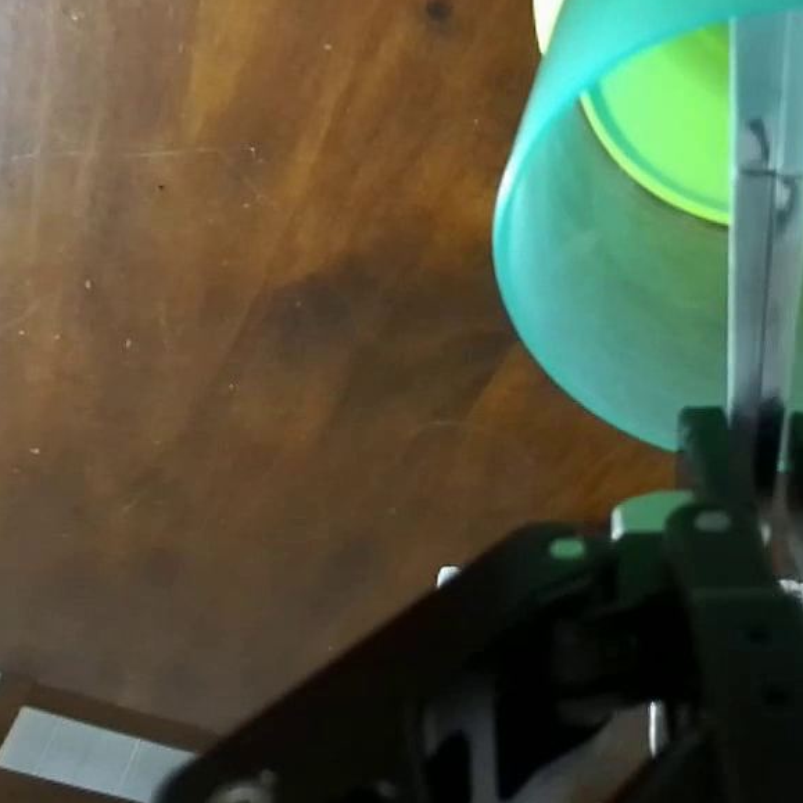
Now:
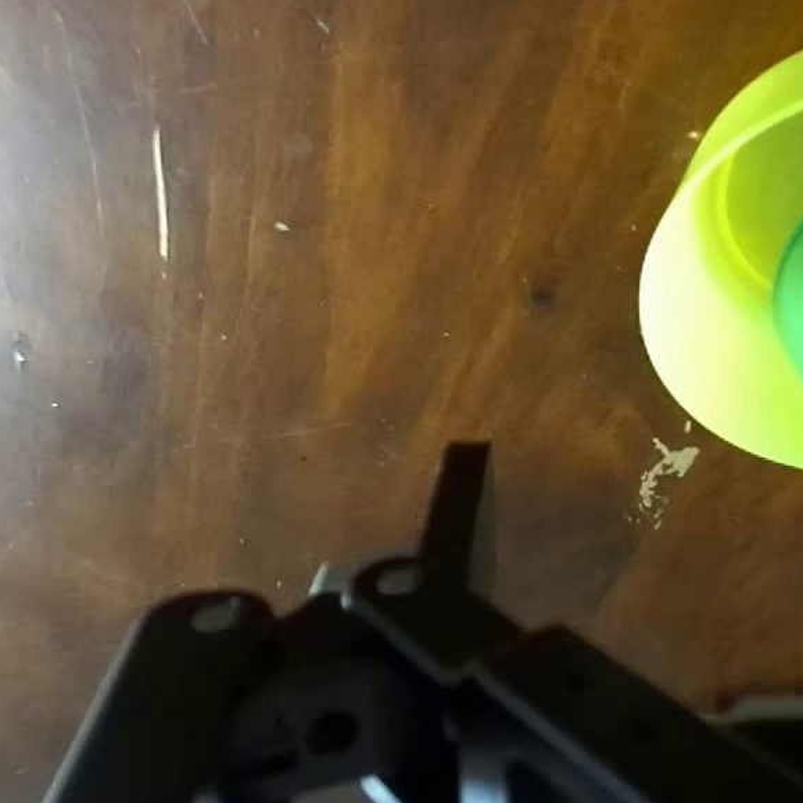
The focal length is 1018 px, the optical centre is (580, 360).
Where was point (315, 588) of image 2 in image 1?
[171, 353]
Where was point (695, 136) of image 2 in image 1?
out of view
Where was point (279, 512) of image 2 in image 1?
[130, 252]
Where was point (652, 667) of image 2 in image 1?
[518, 485]
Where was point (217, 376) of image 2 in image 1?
[65, 68]
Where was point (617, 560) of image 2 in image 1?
[493, 354]
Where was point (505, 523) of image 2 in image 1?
[377, 295]
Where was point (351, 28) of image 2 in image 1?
out of view
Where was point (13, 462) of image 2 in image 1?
out of view
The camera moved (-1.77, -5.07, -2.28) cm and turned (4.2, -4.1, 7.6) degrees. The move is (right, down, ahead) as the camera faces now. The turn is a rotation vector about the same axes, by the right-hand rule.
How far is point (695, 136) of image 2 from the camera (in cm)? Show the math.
In image 1: out of view, so can't triangulate
Depth ≈ 26.6 cm
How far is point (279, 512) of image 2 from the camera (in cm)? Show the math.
In image 1: (130, 252)
Lens distortion: small
Without the rotation = (130, 252) rotated by (-4.2, 4.1, -7.6) degrees = (211, 383)
Shift in y = 383 - 512 = -129 px
Pixels from centre = 383 - 360 = 23 px
Depth = (focal length · move down - pixels from centre · move ahead) / shift = (1018 · (-5.07) - 23 · (-2.28)) / (-129) = (-5161.26 - (-52.44)) / (-129) = -5108.82 / (-129) = 39.6 cm
